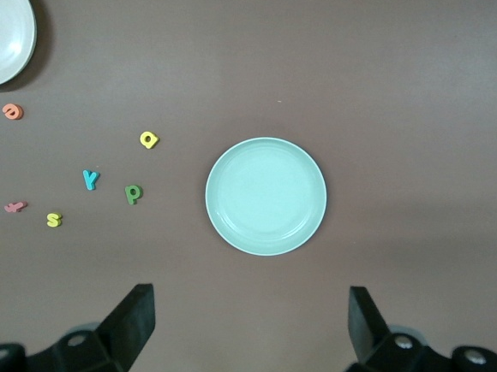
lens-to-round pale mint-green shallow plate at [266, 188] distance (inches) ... 22.1
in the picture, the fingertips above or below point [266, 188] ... below
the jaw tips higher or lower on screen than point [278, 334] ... higher
